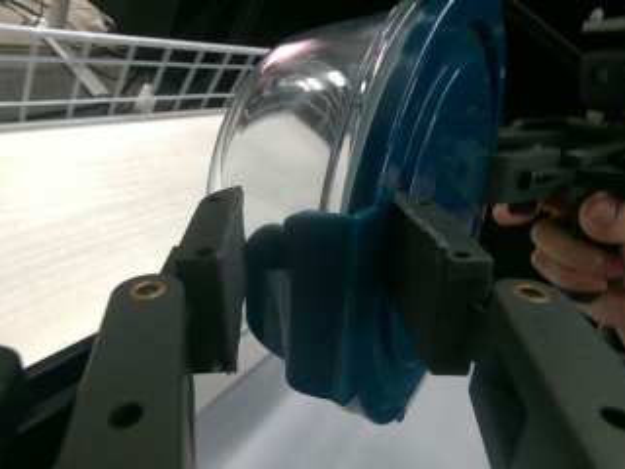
the dark blue lid near x=426, y=126 to the blue side clip near x=317, y=294 dist	6.5cm
the blue side clip near x=317, y=294 depth	11.0cm
range to the dark blue lid near x=426, y=126	13.5cm
